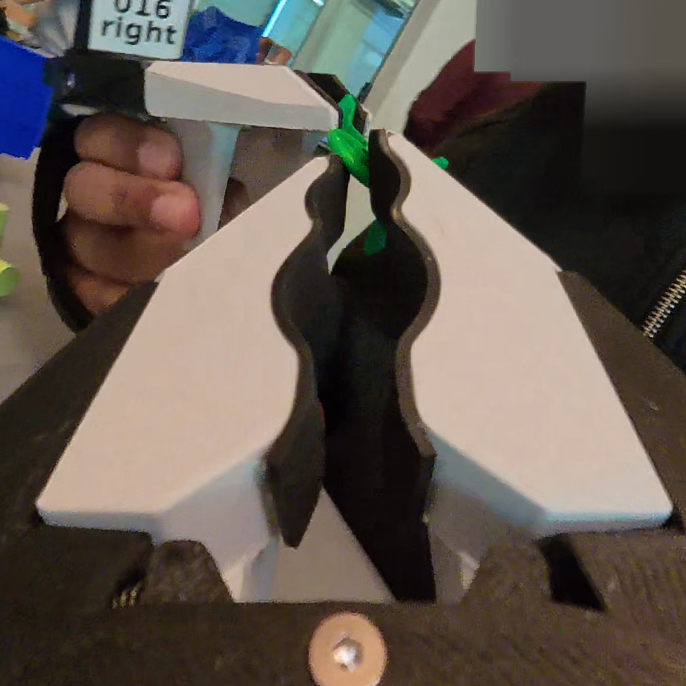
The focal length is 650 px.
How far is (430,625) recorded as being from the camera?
0.058 m

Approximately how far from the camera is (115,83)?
182 millimetres

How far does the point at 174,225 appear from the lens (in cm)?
19.2

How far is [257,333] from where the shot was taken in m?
0.087

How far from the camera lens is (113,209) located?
205mm

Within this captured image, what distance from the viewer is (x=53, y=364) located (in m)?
0.084

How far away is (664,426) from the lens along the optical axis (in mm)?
76

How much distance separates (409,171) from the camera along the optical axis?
11.5cm

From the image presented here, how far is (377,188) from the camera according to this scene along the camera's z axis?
123 mm
